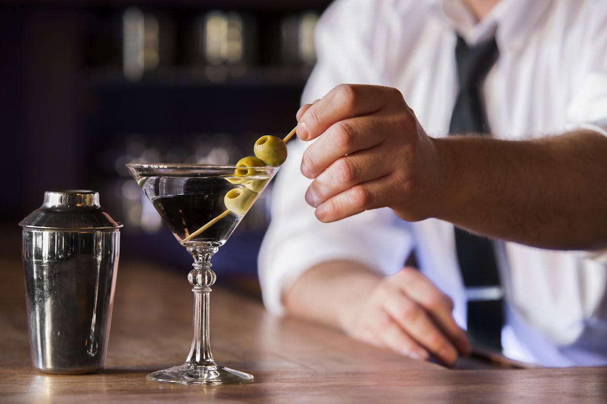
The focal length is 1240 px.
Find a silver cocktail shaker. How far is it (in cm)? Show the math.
Location: (70, 281)
Edges: (68, 372), (72, 190)
Size in the image = sqrt((72 - 68)^2 + (372 - 190)^2) = 182 px
Real size ≈ 14.0 cm
Distance = focal length * real size / size in the image = 1240 * 14.0 / 182 = 95.4 cm
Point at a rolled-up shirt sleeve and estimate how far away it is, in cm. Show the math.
Location: (319, 237)
Edges: (266, 233), (412, 241)
Size in the image = sqrt((412 - 266)^2 + (241 - 233)^2) = 146 px
Real size ≈ 17.0 cm
Distance = focal length * real size / size in the image = 1240 * 17.0 / 146 = 144.4 cm
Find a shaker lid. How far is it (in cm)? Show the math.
Location: (71, 212)
Edges: (24, 218), (121, 224)
Size in the image = sqrt((121 - 24)^2 + (224 - 218)^2) = 97 px
Real size ≈ 7.5 cm
Distance = focal length * real size / size in the image = 1240 * 7.5 / 97 = 95.9 cm
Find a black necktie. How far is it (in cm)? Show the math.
Location: (468, 242)
Edges: (461, 39), (483, 346)
Size in the image = sqrt((483 - 461)^2 + (346 - 39)^2) = 308 px
Real size ≈ 35.2 cm
Distance = focal length * real size / size in the image = 1240 * 35.2 / 308 = 141.7 cm
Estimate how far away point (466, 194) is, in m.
1.005
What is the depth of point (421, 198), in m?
0.967
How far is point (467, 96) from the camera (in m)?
1.409
